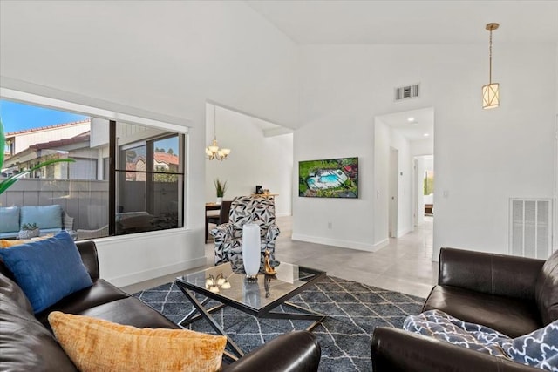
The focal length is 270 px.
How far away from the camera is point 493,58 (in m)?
3.94

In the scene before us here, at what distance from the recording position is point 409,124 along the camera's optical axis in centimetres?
552

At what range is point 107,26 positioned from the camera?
302 centimetres

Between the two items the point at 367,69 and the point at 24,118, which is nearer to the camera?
the point at 24,118

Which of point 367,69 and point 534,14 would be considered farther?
point 367,69

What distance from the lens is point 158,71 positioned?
349 cm

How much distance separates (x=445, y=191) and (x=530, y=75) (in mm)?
1864

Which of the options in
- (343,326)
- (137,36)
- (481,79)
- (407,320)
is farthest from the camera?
(481,79)

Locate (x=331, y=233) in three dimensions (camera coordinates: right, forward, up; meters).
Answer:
(1.07, 5.55, -0.97)

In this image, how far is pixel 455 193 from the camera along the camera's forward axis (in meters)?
4.25

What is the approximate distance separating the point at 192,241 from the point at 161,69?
7.75ft

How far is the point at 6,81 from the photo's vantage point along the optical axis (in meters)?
2.40

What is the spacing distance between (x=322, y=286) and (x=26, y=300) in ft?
8.53

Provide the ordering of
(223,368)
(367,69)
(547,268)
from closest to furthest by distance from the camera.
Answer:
(223,368), (547,268), (367,69)

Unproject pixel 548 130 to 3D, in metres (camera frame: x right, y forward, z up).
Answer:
(3.55, 3.59, 0.73)

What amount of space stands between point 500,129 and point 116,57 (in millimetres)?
5100

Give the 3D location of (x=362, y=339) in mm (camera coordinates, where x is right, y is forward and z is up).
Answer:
(636, 2090, -1173)

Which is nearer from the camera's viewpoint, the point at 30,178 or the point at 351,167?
the point at 30,178

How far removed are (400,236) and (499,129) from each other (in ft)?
10.7

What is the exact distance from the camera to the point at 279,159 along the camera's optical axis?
10539mm

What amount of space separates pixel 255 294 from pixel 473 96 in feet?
14.2

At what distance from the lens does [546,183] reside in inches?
142

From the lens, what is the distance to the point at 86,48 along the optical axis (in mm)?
2869
